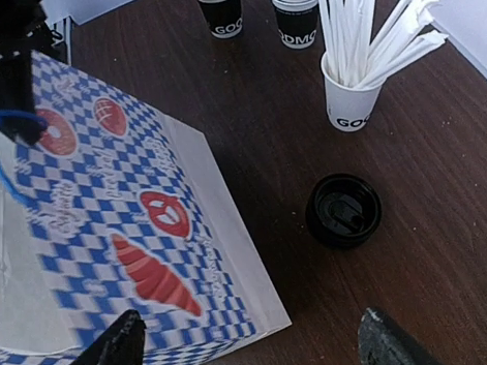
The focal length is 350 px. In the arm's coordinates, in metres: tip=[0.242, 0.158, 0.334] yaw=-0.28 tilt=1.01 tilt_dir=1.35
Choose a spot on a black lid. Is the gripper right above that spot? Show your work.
Black lid: pixel (343, 207)
Going straight down, the gripper lands at: (281, 344)
Gap right in the image ≈ 0.084 m
Gap up in the image ≈ 0.157 m
Image right, in the arm's axes = (cos(yaw), sin(yaw)) = (cos(-0.28), sin(-0.28)) = (0.961, -0.276)
Image up, in the arm's axes = (-sin(yaw), cos(yaw)) = (0.276, 0.961)
Move = gap right · image right + gap up · image up = 0.084 · (0.961, -0.276) + 0.157 · (0.276, 0.961) = (0.124, 0.128) m
Target = tip + move = (0.242, 0.158) + (0.124, 0.128) = (0.366, 0.286) m
Distance to move = √(0.124² + 0.128²) = 0.178 m
Lined up (within 0.02 m)? 0.178 ≥ 0.02, so no
